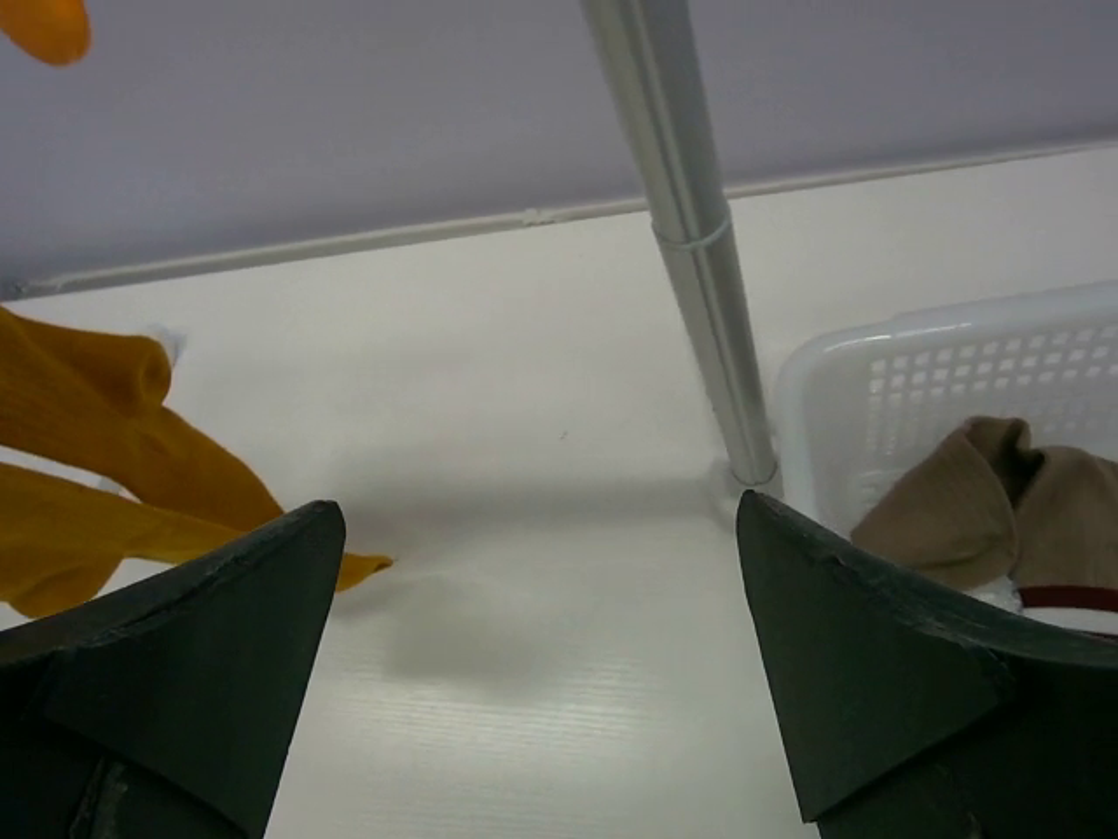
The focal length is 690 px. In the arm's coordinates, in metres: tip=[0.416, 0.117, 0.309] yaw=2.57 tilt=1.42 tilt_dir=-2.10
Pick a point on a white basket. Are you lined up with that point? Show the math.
White basket: at (867, 397)
Where the gripper would land, going straight down: (694, 708)
Gap right in the image ≈ 0.113 m
Gap up in the image ≈ 0.135 m
Image right, in the arm's axes = (cos(yaw), sin(yaw)) = (cos(2.57), sin(2.57)) = (-0.841, 0.541)
Image up, in the arm's axes = (-sin(yaw), cos(yaw)) = (-0.541, -0.841)
Move = gap right × image right + gap up × image up = 0.113 × (-0.841, 0.541) + 0.135 × (-0.541, -0.841) = (-0.168, -0.052) m
Goal = tip + move = (0.416, 0.117) + (-0.168, -0.052) = (0.248, 0.065) m
Length of the move = √((-0.168)² + (-0.052)²) = 0.176 m
Lined up (within 0.02 m)? 0.176 ≥ 0.02, so no
